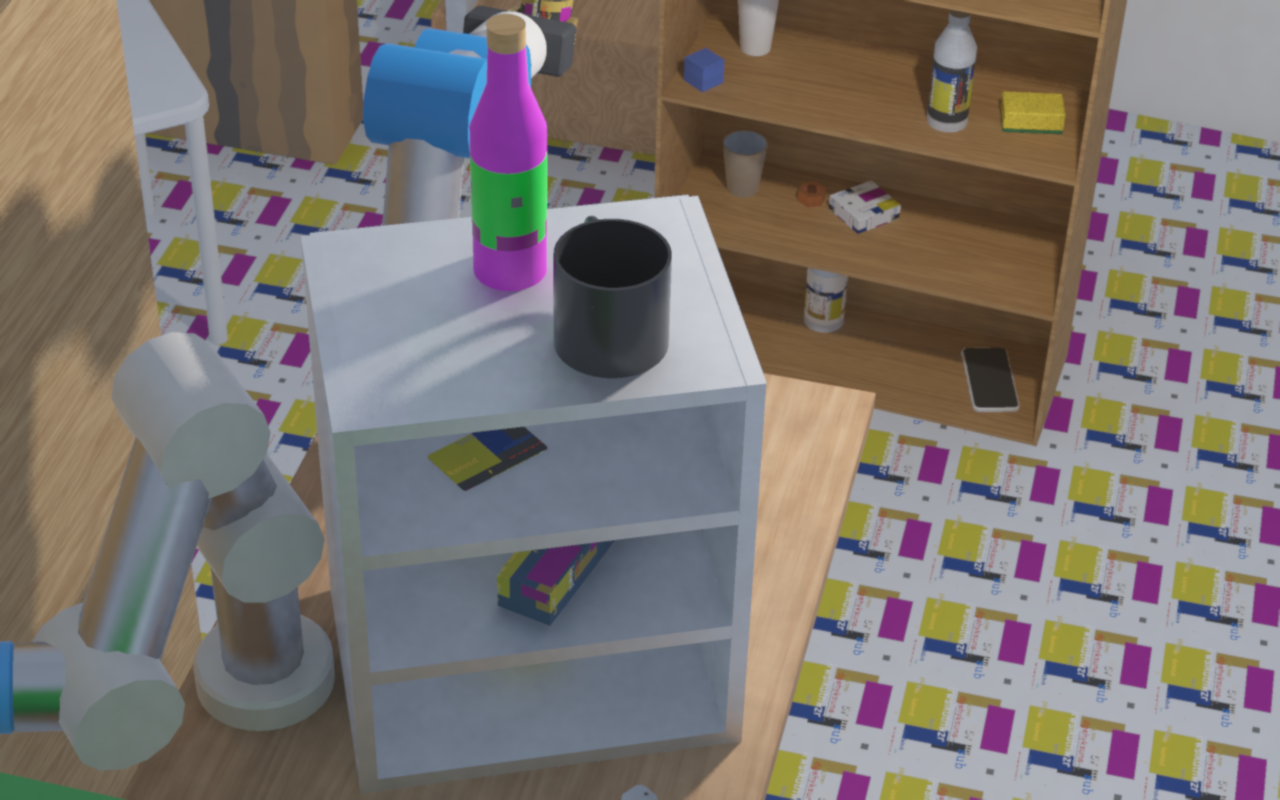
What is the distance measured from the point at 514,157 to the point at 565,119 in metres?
2.54

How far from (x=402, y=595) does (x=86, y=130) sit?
663mm

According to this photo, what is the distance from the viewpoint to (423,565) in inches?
84.60

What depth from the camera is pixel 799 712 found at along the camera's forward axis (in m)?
3.45

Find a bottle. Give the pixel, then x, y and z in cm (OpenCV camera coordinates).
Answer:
(508, 166), at (-10.1, -18.0, 193.5)

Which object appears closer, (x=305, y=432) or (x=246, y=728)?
(x=246, y=728)

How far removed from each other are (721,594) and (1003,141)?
5.451ft

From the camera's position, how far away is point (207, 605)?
3.58m

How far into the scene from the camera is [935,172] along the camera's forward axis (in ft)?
12.84

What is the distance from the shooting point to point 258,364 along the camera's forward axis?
157.23 inches

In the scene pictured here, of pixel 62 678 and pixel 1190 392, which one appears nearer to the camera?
pixel 62 678

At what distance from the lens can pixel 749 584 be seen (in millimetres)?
2073

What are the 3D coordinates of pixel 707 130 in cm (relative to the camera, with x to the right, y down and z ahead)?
(10.8, -43.0, 400.7)

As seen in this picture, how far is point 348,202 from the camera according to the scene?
14.206ft

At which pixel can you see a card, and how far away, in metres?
(486, 455), 2.059 metres

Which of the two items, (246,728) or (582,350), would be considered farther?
(246,728)

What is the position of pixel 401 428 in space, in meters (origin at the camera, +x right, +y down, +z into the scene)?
(-0.180, 0.021, 1.890)

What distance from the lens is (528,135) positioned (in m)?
1.93

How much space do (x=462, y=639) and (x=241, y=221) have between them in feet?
7.61
